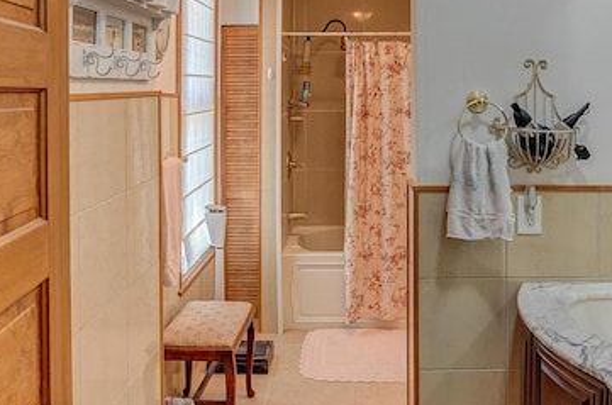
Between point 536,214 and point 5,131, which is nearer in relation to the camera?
point 5,131

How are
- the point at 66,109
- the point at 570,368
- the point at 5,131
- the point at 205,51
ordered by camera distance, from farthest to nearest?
the point at 205,51, the point at 570,368, the point at 66,109, the point at 5,131

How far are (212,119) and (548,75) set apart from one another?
2.69 meters

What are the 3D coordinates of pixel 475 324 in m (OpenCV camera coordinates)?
(0.54, 0.39, 2.44)

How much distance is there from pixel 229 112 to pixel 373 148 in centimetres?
93

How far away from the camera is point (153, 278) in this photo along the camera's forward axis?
8.76 feet

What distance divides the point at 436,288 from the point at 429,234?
0.17m

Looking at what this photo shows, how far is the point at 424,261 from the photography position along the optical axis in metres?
2.43

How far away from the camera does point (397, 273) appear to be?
491 centimetres

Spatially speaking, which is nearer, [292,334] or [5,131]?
[5,131]

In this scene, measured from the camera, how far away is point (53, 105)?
4.05 feet

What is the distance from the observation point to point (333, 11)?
559 cm

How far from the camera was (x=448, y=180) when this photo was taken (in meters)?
2.41

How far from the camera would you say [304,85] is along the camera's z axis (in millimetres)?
5368

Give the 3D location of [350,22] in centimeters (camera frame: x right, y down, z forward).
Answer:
(32, -128, 559)

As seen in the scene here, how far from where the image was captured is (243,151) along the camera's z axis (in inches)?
193

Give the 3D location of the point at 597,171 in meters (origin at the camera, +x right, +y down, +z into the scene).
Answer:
(0.91, -0.10, 2.41)

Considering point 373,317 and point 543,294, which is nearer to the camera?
point 543,294

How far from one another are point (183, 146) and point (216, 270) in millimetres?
1084

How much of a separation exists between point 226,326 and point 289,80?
2268 millimetres

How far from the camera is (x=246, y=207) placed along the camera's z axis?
4.91 meters

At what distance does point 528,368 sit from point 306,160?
3.49 meters

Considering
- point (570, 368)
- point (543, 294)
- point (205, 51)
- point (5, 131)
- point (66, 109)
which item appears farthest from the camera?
point (205, 51)
